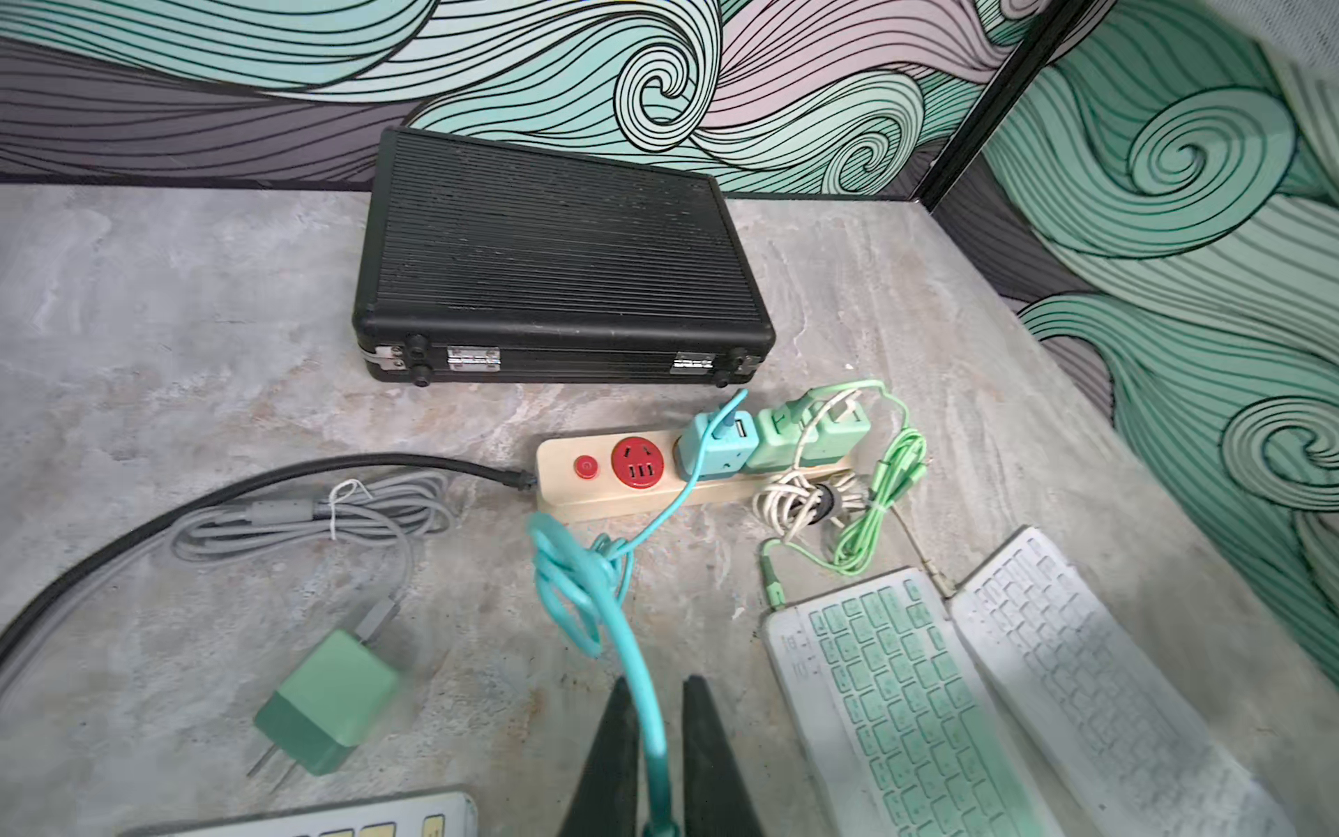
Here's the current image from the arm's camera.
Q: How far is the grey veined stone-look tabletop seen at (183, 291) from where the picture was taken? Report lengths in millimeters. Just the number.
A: 326
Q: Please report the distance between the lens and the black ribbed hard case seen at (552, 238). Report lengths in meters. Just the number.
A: 0.359
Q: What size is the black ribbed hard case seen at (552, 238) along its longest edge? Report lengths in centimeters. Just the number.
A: 29.1
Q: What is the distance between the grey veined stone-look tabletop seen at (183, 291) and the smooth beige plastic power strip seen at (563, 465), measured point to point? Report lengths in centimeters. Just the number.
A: 29.3
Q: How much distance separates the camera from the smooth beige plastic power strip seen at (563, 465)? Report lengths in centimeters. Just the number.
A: 30.5
